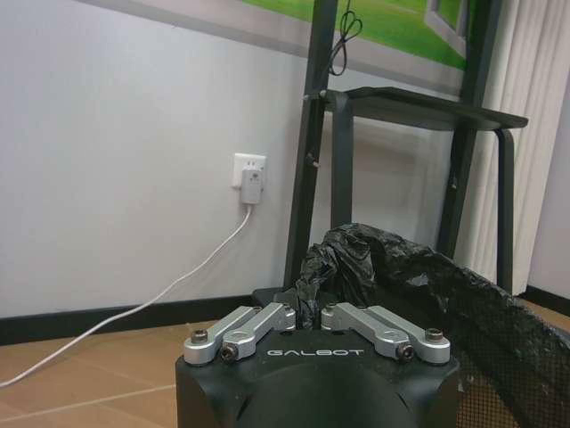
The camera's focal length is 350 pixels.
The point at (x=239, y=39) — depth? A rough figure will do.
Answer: approximately 80 centimeters
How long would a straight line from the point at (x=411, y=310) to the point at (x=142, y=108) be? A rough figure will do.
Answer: approximately 69 centimeters
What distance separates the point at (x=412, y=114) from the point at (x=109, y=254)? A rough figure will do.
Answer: approximately 76 centimeters
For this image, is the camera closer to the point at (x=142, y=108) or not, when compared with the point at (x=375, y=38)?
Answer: yes
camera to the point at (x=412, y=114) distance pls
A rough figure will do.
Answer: approximately 82 centimeters
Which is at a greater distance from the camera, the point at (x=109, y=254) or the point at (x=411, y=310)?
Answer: the point at (x=109, y=254)
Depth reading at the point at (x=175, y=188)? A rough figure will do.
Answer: approximately 81 centimeters
